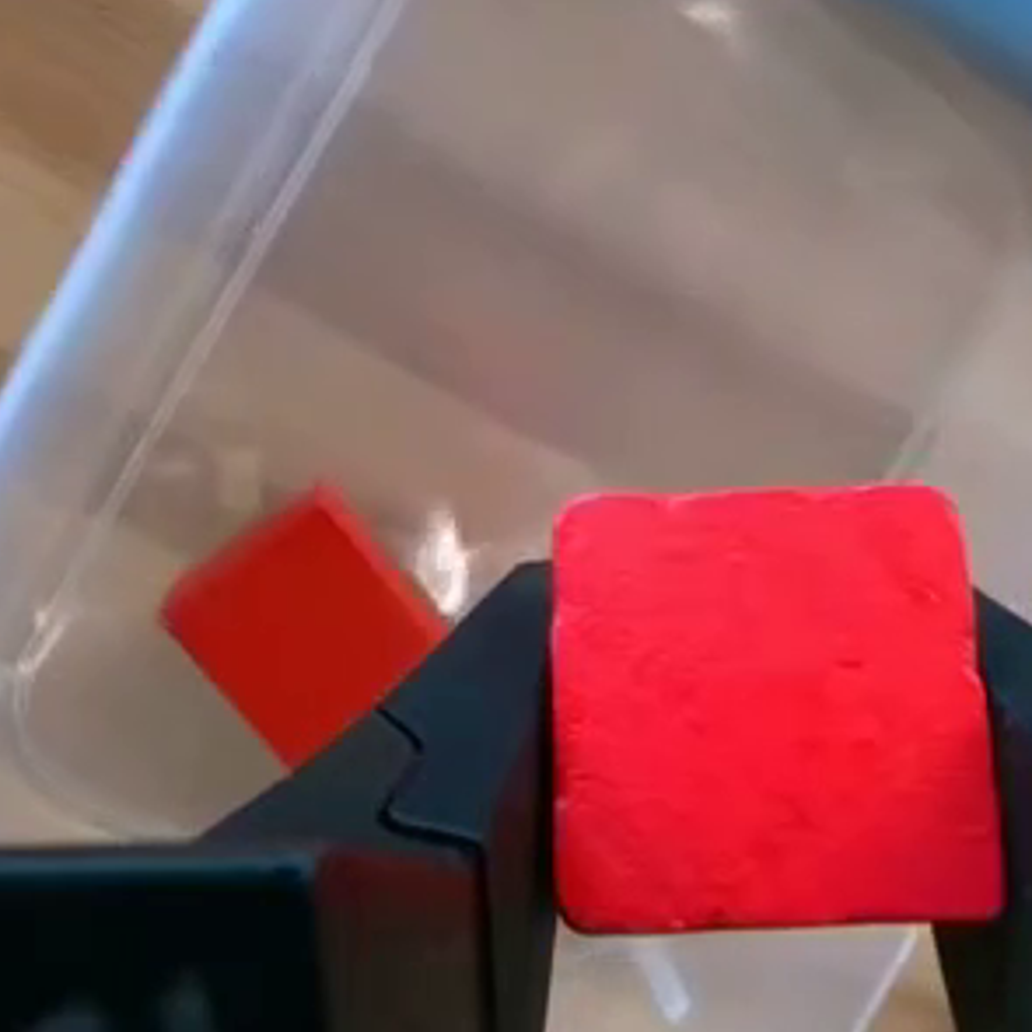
The physical width of the red block at pixel (778, 799) comes out to 0.03 m.
